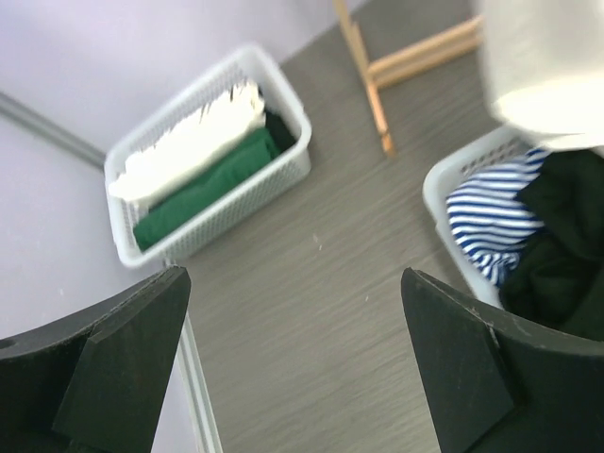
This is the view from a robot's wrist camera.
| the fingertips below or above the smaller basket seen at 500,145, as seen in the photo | Below |
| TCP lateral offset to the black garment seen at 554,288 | Right: 20.3 cm |
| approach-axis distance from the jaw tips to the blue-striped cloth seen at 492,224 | 12.9 cm |
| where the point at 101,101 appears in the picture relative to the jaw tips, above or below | Above |
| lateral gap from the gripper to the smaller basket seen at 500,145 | Right: 21.1 cm |
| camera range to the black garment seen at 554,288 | 29.0 cm |
